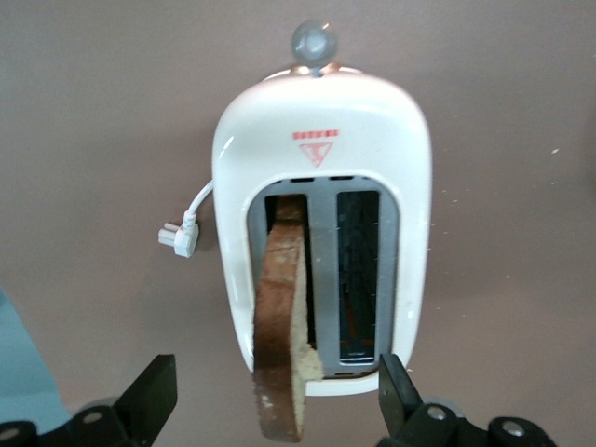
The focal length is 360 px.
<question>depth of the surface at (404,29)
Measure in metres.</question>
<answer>0.308 metres</answer>
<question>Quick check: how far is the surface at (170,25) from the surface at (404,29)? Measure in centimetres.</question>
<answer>20.1 centimetres</answer>
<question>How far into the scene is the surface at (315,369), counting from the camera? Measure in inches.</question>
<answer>9.4 inches</answer>
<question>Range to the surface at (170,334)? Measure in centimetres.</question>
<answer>44.2 centimetres</answer>
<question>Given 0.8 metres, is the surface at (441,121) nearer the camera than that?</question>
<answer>yes</answer>
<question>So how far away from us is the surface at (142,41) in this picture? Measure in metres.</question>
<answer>0.313 metres</answer>
